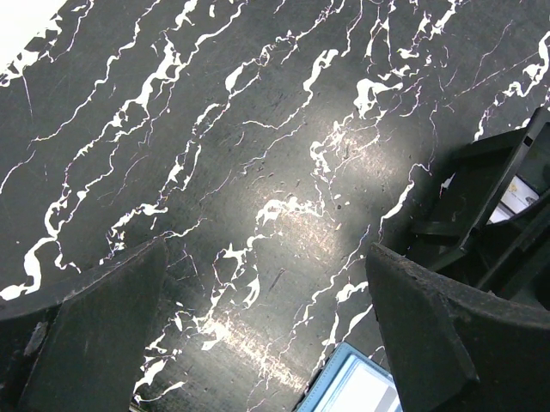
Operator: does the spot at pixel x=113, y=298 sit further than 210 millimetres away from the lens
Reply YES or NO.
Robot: NO.
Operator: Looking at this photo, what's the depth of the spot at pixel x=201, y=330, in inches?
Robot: 11.7 inches.
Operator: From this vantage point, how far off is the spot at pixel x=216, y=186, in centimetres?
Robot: 30.2 centimetres, roughly.
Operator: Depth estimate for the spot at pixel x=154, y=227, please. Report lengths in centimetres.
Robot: Somewhere near 29.2 centimetres.
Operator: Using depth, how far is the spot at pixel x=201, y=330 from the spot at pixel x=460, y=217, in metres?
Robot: Close to 0.244 metres.
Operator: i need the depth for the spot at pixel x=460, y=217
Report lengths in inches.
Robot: Looks like 11.2 inches.
